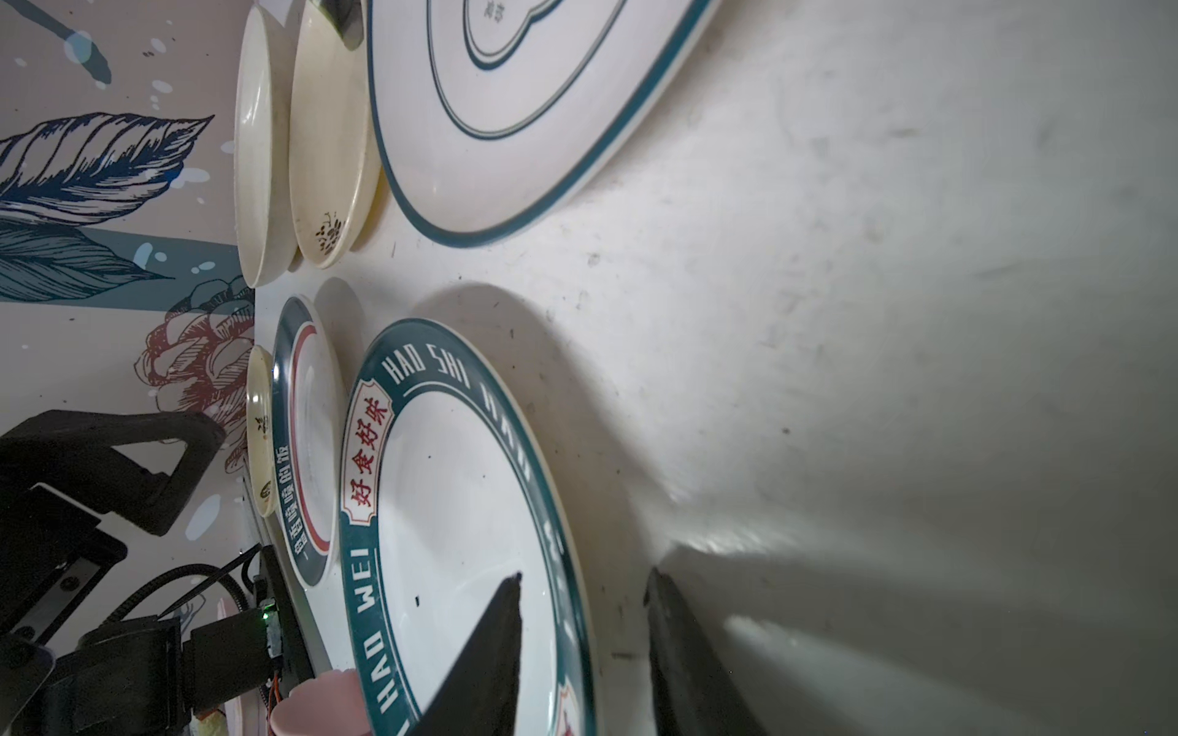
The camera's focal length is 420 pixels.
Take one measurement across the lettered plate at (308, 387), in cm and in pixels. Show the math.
Physical size: about 17.4 cm
Edge pixels: (305, 298), (313, 586)
Size in pixels = sqrt((313 - 305)^2 + (586 - 298)^2) = 288 px
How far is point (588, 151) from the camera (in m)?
0.082
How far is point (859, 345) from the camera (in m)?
0.067
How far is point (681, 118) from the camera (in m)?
0.087
